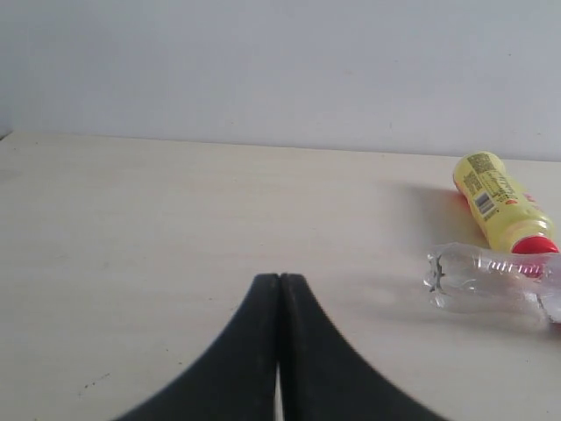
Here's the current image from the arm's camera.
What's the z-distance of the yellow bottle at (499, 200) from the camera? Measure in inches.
19.1 in
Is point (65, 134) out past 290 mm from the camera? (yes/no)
yes
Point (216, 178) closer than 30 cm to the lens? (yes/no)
no
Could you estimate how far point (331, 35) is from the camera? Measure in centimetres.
61.2 cm
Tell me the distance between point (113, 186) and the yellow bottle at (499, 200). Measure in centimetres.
46.2 cm
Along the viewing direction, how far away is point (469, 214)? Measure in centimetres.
55.1 cm
